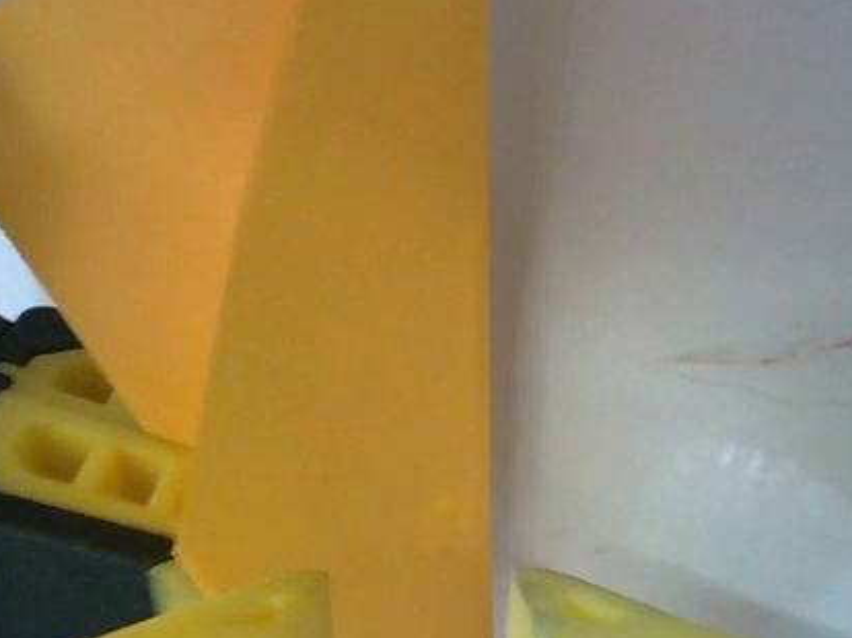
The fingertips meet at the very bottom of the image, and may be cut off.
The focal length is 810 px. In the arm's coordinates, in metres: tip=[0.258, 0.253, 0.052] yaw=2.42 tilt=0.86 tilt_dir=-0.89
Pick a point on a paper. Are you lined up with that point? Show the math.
Paper: at (352, 237)
Where the gripper would land if it went straight down: (634, 486)
Gap right in the picture: about -0.037 m
Gap up in the picture: about 0.036 m
Picture right, in the arm's axes = (cos(yaw), sin(yaw)) = (cos(2.42), sin(2.42)) = (-0.751, 0.661)
Picture up, in the arm's axes = (-sin(yaw), cos(yaw)) = (-0.661, -0.751)
Move = gap right * picture right + gap up * picture up = -0.037 * (-0.751, 0.661) + 0.036 * (-0.661, -0.751) = (0.004, -0.051) m
Goal = tip + move = (0.258, 0.253) + (0.004, -0.051) = (0.262, 0.202) m
Distance to move = sqrt(0.004^2 + (-0.051)^2) = 0.051 m
Lined up (within 0.02 m)? 0.051 >= 0.02, so no
